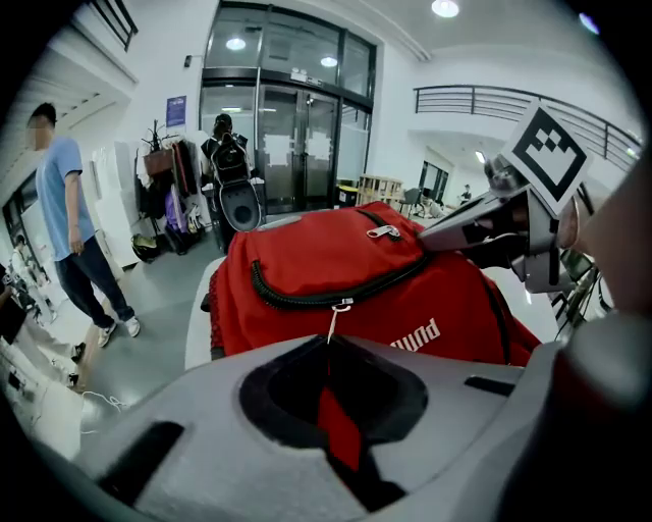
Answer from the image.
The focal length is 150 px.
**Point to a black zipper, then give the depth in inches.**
<295, 296>, 4.6 in

